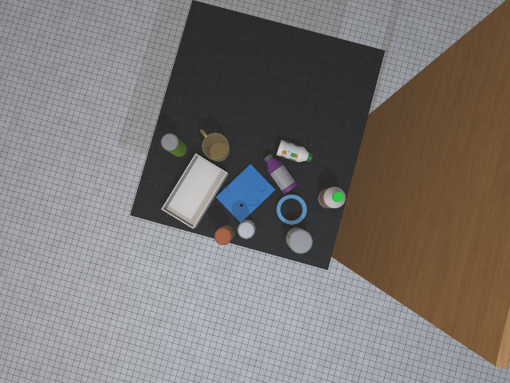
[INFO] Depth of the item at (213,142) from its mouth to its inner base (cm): 10.6 cm
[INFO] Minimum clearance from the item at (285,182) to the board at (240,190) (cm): 1.7 cm
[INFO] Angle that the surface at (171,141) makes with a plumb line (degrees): 89°
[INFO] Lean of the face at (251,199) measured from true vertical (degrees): 89°
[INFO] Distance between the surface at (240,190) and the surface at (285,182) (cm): 15.8 cm
